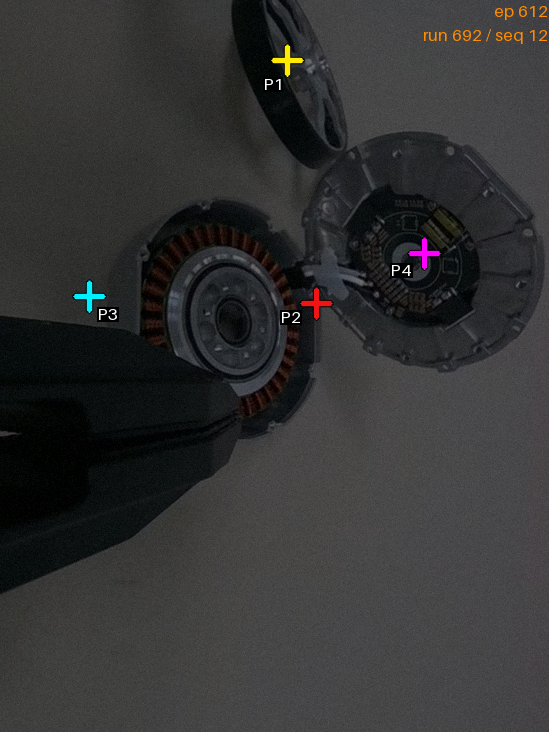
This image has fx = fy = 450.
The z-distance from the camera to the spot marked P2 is 20.0 cm.
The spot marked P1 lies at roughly 19.8 cm from the camera.
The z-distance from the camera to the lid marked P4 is 16.4 cm.
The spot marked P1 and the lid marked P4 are 11.1 cm apart.
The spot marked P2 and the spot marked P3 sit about 9.4 cm from each other.
